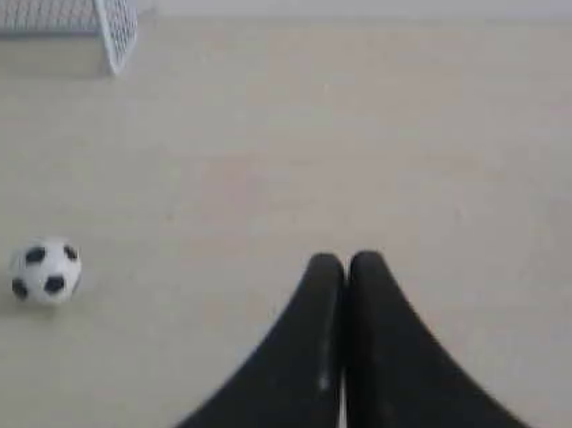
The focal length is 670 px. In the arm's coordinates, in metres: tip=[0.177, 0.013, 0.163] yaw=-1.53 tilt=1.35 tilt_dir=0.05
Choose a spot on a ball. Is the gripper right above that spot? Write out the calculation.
Ball: pixel (46, 269)
Spot straight below the gripper: below the picture
Error right in the picture: about -0.157 m
Error up in the picture: about 0.162 m
Picture right, in the arm's axes = (cos(yaw), sin(yaw)) = (cos(-1.53), sin(-1.53)) = (0.041, -0.999)
Picture up, in the arm's axes = (-sin(yaw), cos(yaw)) = (0.999, 0.041)
Move = error right * picture right + error up * picture up = -0.157 * (0.041, -0.999) + 0.162 * (0.999, 0.041) = (0.155, 0.163) m
Target = tip + move = (0.177, 0.013) + (0.155, 0.163) = (0.332, 0.176) m
Length of the move = sqrt(0.155^2 + 0.163^2) = 0.225 m
Lined up (within 0.02 m)? 0.225 >= 0.02, so no
